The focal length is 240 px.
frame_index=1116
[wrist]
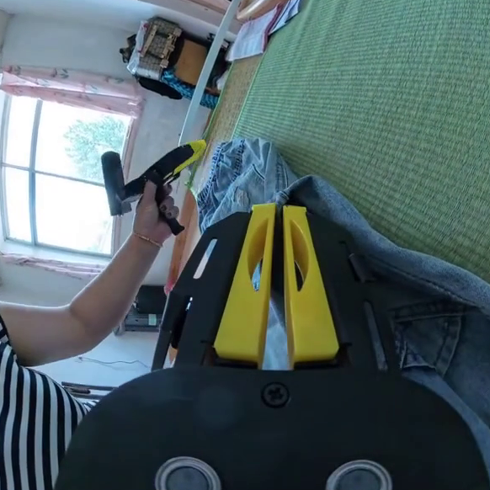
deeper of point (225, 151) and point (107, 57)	Point (107, 57).
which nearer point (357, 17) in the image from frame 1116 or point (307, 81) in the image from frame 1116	Point (357, 17) in the image from frame 1116.
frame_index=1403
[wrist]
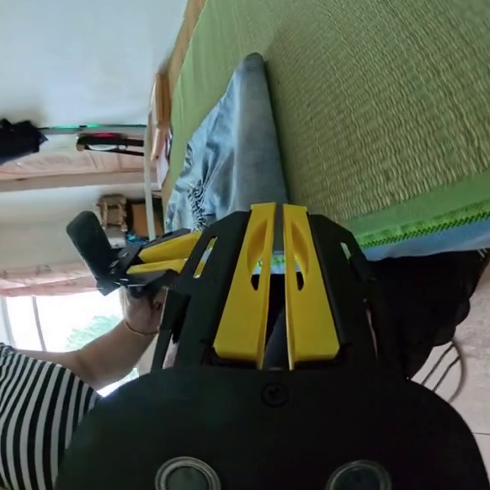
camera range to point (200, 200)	623 millimetres.
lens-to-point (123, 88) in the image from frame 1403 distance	1445 millimetres.
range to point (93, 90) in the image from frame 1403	1368 millimetres.
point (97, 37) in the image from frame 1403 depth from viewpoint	921 millimetres.
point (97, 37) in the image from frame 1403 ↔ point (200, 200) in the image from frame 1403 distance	1374 millimetres.
